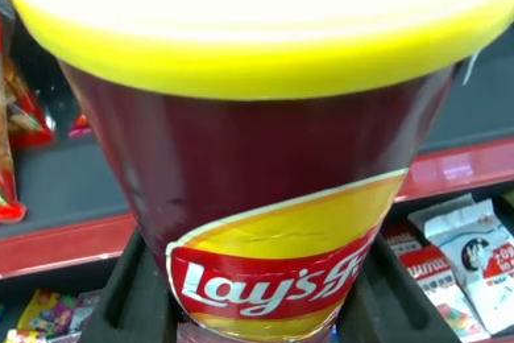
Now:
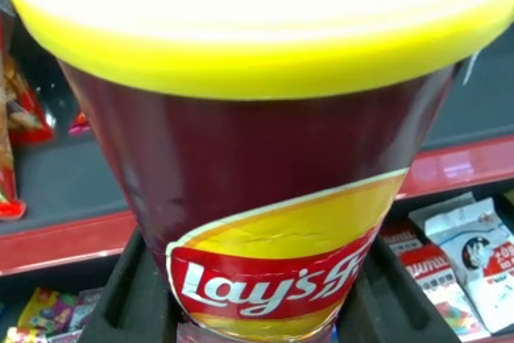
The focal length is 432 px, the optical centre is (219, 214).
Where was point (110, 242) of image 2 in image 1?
[111, 244]
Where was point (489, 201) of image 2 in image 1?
[488, 202]
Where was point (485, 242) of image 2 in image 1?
[485, 243]
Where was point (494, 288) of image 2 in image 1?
[494, 289]
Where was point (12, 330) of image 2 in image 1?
[12, 332]
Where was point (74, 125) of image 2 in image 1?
[74, 128]
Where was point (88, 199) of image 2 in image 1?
[89, 202]
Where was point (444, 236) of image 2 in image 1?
[444, 238]
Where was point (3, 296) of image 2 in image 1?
[3, 298]
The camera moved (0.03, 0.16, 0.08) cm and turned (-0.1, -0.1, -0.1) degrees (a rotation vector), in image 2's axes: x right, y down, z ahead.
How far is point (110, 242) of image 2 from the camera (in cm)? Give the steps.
In image 1: (111, 244)
Lens distortion: small
With the camera's turn undone = (111, 244) rotated by (0.1, 0.1, 0.1) degrees = (112, 243)
Parallax in x = 112 − 110 = 2 px, too small to triangulate
Depth by eye ≈ 39.3 cm
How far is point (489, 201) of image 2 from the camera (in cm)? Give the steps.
In image 1: (488, 202)
Lens distortion: small
With the camera's turn undone = (488, 202) rotated by (0.1, 0.1, 0.1) degrees = (489, 202)
Parallax in y = 202 − 201 = 1 px, too small to triangulate
Depth by eye ≈ 78.2 cm
